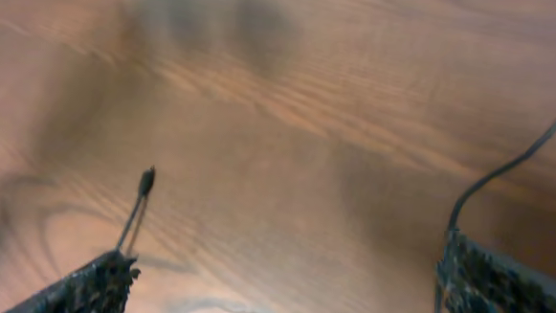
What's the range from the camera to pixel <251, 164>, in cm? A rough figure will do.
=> 33cm.
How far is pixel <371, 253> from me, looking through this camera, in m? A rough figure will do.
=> 0.27m.
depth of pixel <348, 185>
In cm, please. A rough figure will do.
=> 30cm.
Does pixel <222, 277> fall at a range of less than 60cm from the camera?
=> Yes.
